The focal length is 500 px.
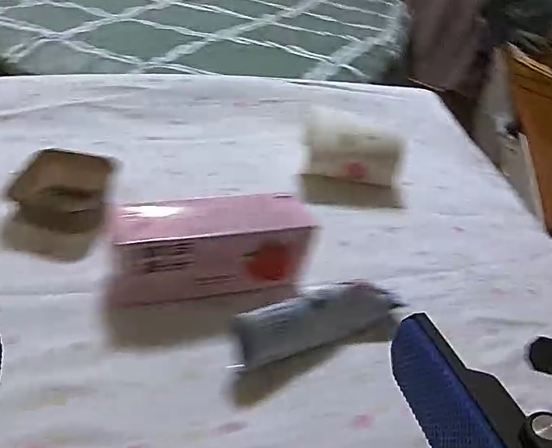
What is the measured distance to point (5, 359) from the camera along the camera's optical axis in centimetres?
23.4

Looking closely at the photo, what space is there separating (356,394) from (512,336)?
140 millimetres

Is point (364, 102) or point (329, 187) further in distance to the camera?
point (364, 102)

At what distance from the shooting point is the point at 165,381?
0.251 meters

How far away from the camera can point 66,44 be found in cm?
110.5

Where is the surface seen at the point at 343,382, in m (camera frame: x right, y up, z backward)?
(0.041, -0.091, -0.275)

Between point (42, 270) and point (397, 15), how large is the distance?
1956mm

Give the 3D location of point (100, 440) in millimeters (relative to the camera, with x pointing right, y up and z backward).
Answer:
(-81, -107, -214)

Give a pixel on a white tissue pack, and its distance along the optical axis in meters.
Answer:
(352, 154), 0.414 meters

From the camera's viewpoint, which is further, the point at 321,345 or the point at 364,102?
the point at 364,102

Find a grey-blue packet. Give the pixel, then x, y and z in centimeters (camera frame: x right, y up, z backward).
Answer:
(308,327), at (2.0, -6.0, -28.3)

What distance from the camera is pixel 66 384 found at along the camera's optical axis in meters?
0.233

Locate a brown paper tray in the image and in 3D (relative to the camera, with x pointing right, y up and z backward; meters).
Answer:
(63, 187), at (-0.159, 0.027, -0.348)

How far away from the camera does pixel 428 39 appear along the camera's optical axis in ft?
9.420

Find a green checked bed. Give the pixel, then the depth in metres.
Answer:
(115, 14), 1.367 metres

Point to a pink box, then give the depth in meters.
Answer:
[212,251], 0.283 meters

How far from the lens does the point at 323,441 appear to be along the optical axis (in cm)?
24.2

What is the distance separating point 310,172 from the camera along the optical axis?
1.374 ft

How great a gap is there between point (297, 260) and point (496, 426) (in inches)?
9.37

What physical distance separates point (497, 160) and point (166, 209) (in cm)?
157.7

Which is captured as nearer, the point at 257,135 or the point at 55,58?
the point at 257,135

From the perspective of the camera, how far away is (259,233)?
29.0cm
